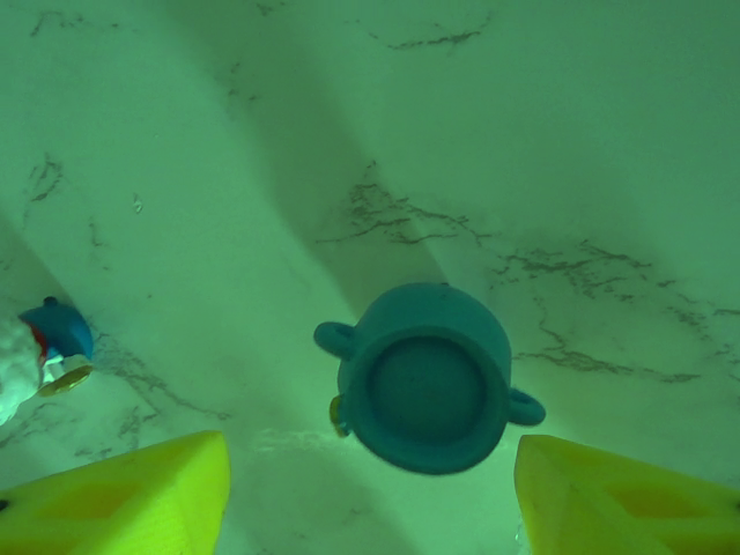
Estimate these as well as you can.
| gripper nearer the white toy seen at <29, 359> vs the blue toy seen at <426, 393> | the blue toy |
